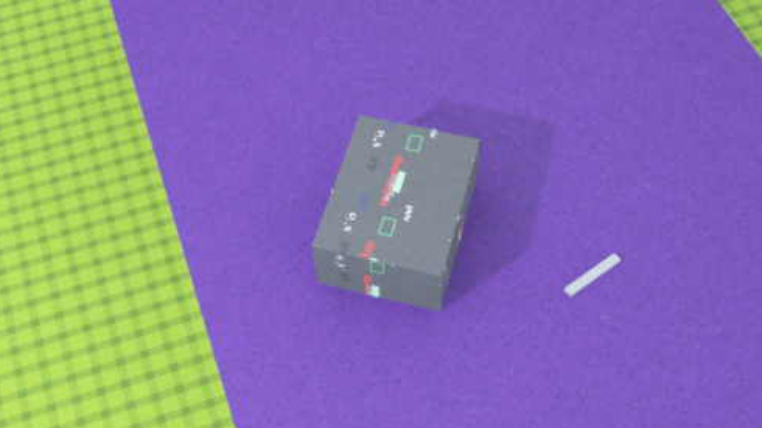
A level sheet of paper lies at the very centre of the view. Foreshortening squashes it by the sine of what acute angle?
57°
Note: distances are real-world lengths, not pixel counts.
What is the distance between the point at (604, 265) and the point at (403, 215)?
19.3cm
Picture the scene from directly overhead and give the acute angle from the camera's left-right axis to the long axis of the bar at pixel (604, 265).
36°
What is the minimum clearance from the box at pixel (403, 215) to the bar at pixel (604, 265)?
10.3cm
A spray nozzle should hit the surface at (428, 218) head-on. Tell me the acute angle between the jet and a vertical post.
0°
